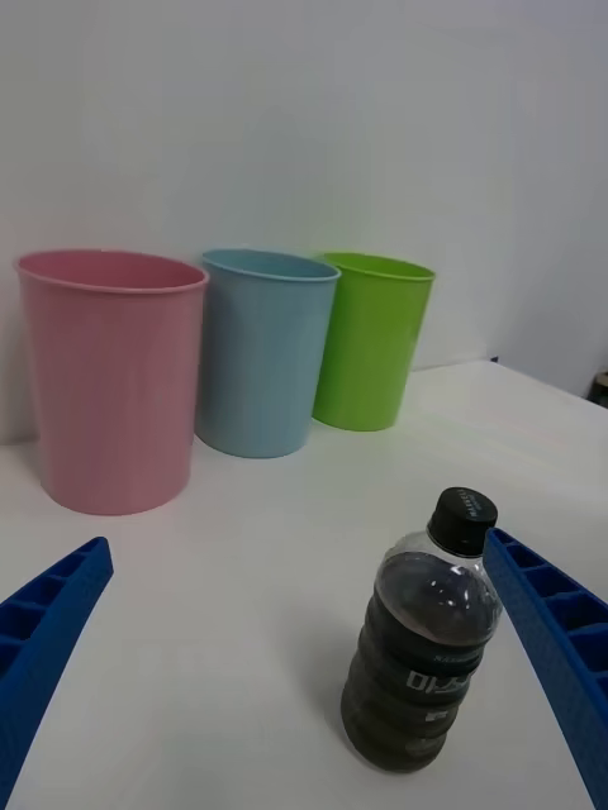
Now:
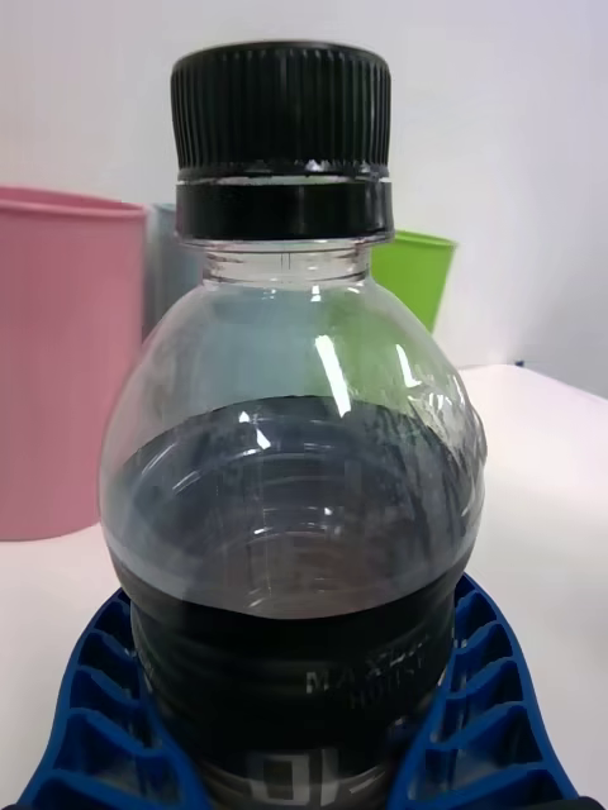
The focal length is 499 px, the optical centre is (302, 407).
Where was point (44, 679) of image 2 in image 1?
[161, 601]
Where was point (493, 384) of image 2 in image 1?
[470, 380]
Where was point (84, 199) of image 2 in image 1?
[150, 258]
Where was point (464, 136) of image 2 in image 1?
[443, 175]
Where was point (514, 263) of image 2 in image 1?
[489, 276]
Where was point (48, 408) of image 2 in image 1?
[144, 421]
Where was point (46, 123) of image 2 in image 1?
[118, 197]
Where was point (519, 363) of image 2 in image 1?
[494, 359]
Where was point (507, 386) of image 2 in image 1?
[481, 382]
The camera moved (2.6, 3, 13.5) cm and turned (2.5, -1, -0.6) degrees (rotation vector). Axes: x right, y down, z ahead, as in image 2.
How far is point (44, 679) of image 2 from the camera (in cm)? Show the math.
Same point in image 1: (161, 601)
Lens distortion: small
Without the rotation = (161, 601) rotated by (-2.5, 1, 0.6) degrees = (166, 624)
Shift in x = 166 − 44 = 122 px
Pixels from centre = 166 − 302 = -136 px
Depth = (focal length × move right − pixels from centre × move ahead) ÷ shift = (499 × 2.6 − (-136) × 13.5) ÷ 122 = (1297.4 − (-1836)) ÷ 122 = 3133.4 ÷ 122 = 25.7 cm
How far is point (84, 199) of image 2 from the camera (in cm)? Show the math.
Same point in image 1: (150, 258)
Lens distortion: small
Without the rotation = (150, 258) rotated by (-2.5, 1, 0.6) degrees = (163, 281)
Shift in y = 281 − 199 = 82 px
Pixels from centre = 281 − 407 = -126 px
Depth = (focal length × move down − pixels from centre × move ahead) ÷ shift = (499 × 3 − (-126) × 13.5) ÷ 82 = (1497 − (-1701)) ÷ 82 = 3198 ÷ 82 = 39.0 cm
